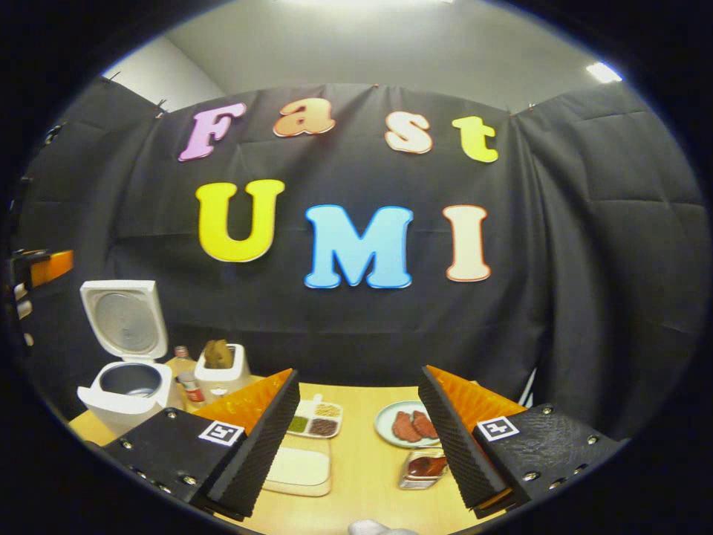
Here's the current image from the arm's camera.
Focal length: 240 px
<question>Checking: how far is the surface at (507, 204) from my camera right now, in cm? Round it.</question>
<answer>Roughly 78 cm</answer>
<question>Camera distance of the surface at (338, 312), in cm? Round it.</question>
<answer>Roughly 76 cm</answer>
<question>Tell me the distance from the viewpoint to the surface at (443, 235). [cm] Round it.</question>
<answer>Roughly 77 cm</answer>
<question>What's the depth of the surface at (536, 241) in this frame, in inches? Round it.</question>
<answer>Roughly 28 in</answer>
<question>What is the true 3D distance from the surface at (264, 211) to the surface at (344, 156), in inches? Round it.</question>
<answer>Roughly 14 in</answer>
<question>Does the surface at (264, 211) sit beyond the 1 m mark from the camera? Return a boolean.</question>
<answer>False</answer>
